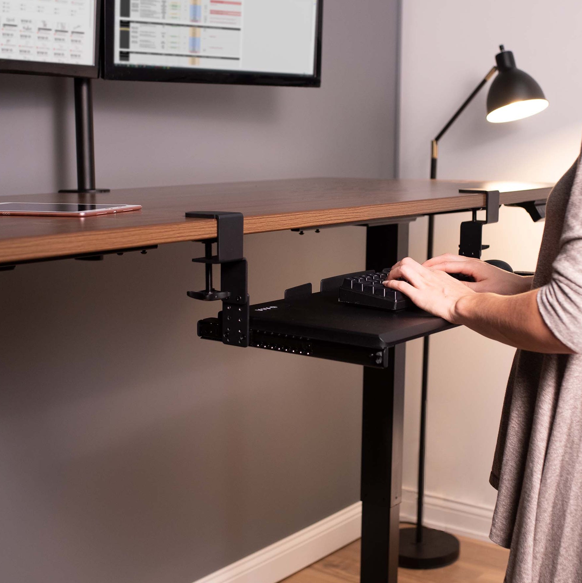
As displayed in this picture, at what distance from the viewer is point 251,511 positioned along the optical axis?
8.04ft

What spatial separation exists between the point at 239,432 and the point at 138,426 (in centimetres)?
41

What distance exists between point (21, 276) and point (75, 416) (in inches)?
15.4

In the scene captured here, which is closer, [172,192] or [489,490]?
[172,192]

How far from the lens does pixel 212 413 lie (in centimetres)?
228

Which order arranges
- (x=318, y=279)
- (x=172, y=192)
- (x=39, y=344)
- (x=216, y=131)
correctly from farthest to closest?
(x=318, y=279)
(x=216, y=131)
(x=39, y=344)
(x=172, y=192)

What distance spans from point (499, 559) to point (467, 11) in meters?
1.95

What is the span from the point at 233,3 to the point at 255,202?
870 mm

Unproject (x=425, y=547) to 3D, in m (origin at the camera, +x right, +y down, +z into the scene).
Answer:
(0.48, 0.92, 2.76)

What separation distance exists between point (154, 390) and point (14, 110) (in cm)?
81

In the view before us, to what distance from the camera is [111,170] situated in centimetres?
191

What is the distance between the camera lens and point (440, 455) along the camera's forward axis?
2958 mm

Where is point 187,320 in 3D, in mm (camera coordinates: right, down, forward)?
(-290, 80, 2151)

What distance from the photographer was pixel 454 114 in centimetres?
265

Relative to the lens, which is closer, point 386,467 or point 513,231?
point 386,467

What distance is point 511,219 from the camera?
2.69 metres

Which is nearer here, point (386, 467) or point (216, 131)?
point (386, 467)

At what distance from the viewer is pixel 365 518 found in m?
1.90

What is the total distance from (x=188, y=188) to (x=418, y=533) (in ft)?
5.69

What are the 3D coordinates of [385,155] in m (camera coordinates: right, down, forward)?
(0.36, -0.51, 2.89)

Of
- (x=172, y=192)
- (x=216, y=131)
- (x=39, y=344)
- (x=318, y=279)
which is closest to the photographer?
(x=172, y=192)

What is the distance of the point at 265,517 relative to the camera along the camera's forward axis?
8.25 ft

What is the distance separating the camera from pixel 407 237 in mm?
1816
